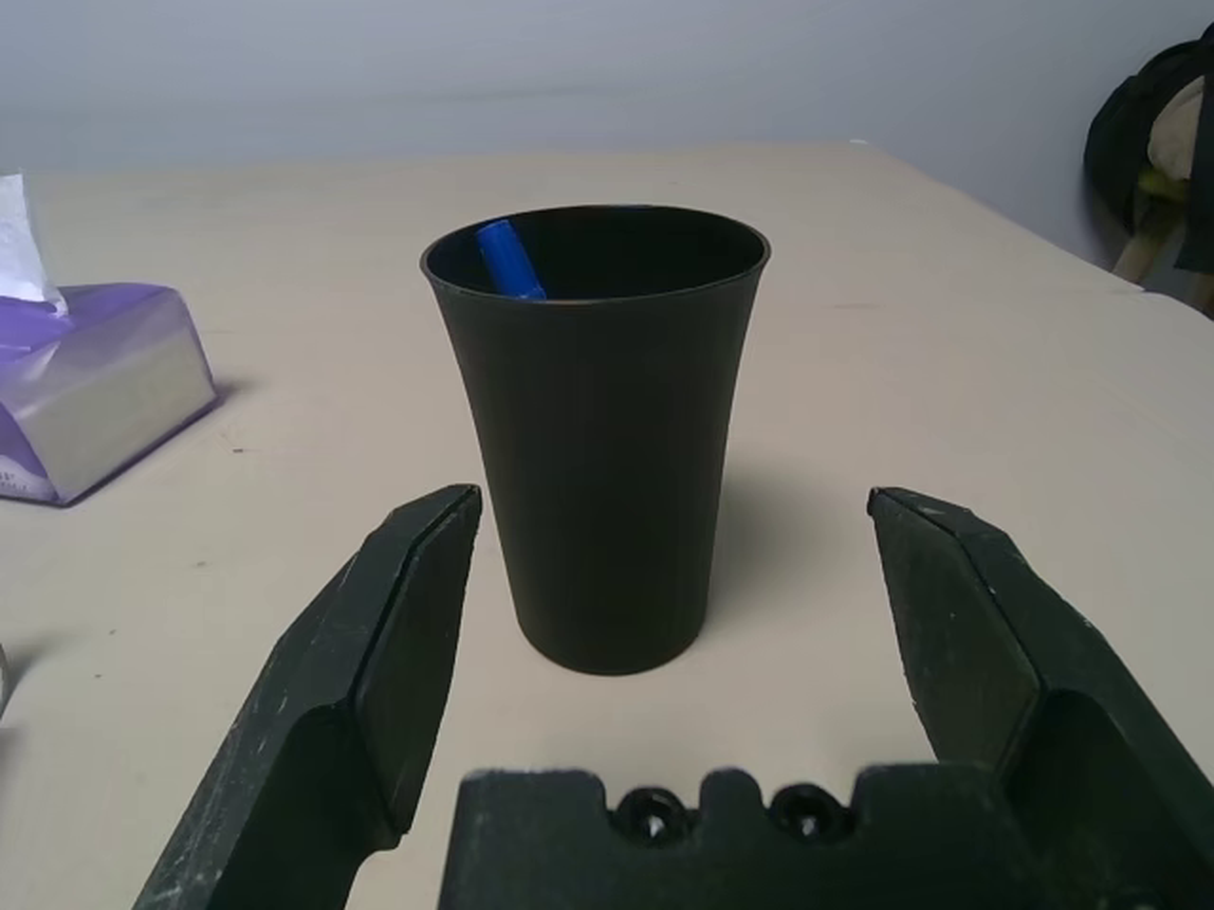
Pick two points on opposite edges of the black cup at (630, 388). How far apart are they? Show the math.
Physical size ~ 13.1 cm
Endpoints: (581, 207), (698, 634)
Apparent size = sqrt((698 - 581)**2 + (634 - 207)**2) = 443 px
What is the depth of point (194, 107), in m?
1.25
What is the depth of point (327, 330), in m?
0.46
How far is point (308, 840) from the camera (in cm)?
7.3
